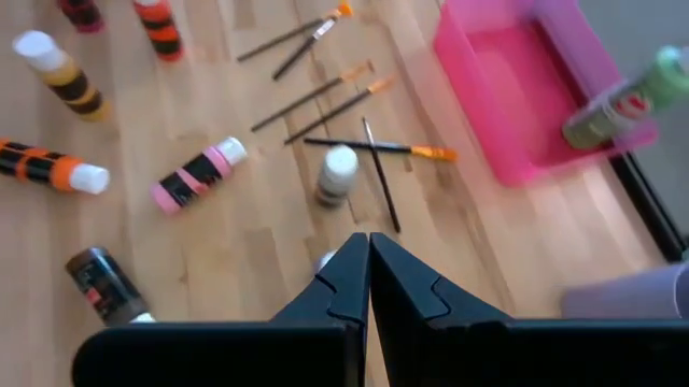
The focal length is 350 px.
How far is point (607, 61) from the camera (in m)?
0.443
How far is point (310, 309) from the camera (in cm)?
6.2
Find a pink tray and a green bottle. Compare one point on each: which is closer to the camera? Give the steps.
Pink tray: pixel (528, 62), depth ≈ 50.2 cm
Green bottle: pixel (642, 96), depth ≈ 36.1 cm
Comparison: 36.1 < 50.2
Closer: green bottle
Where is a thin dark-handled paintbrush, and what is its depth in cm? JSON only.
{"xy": [367, 128], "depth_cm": 42.5}
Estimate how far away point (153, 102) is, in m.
0.397
